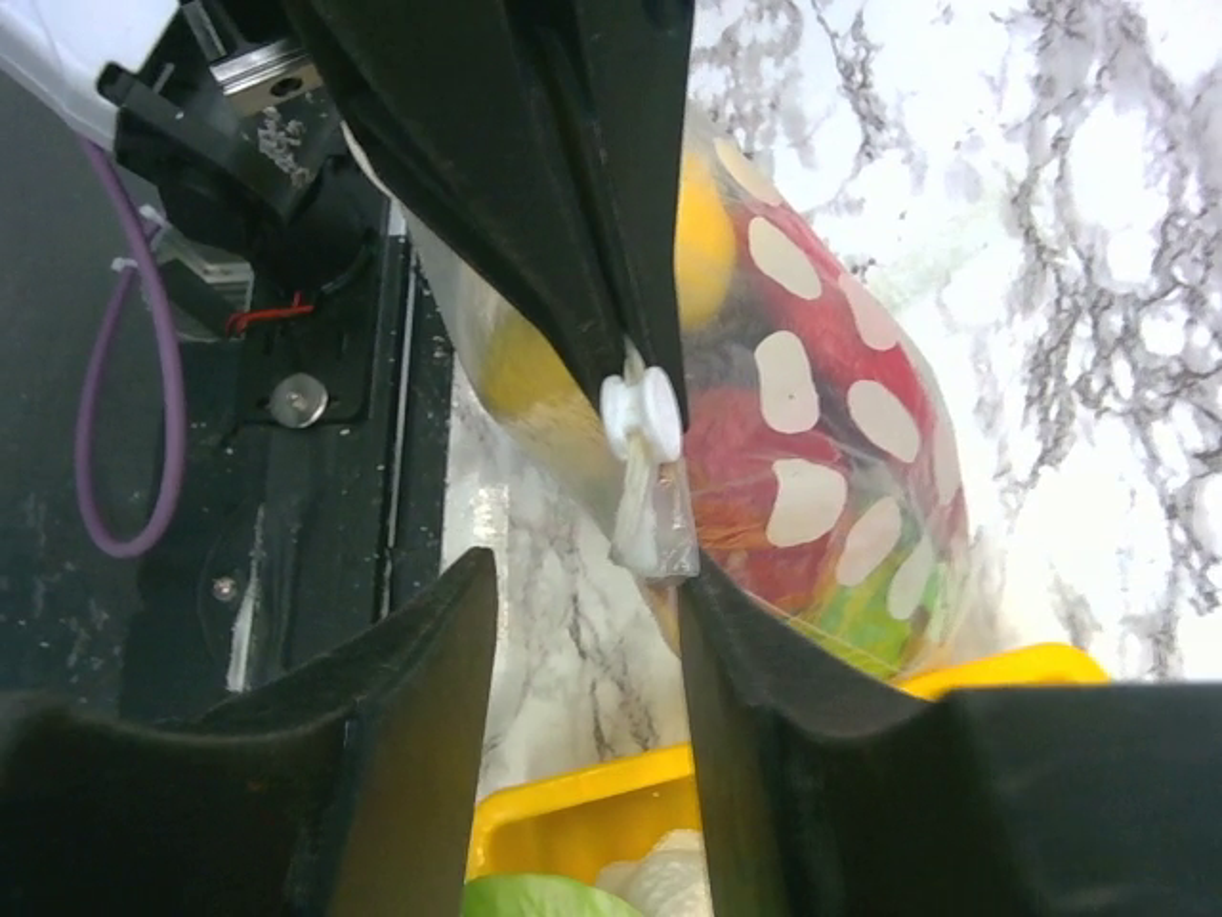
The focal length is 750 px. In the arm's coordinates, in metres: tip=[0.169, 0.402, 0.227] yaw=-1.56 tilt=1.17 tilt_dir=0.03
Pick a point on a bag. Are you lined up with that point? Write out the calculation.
Bag: at (821, 457)
Going straight down, the gripper lands at: (630, 638)
Gap right in the picture ≈ 0.058 m
Gap up in the picture ≈ 0.034 m
Picture right, in the arm's axes = (cos(yaw), sin(yaw)) = (cos(-1.56), sin(-1.56)) = (0.011, -1.000)
Picture up, in the arm's axes = (-sin(yaw), cos(yaw)) = (1.000, 0.011)
Move = gap right · picture right + gap up · picture up = 0.058 · (0.011, -1.000) + 0.034 · (1.000, 0.011) = (0.035, -0.058) m
Goal = tip + move = (0.169, 0.402) + (0.035, -0.058) = (0.204, 0.344) m
Distance to move = √(0.035² + (-0.058)²) = 0.068 m
Lined up (within 0.02 m)? 0.068 ≥ 0.02, so no
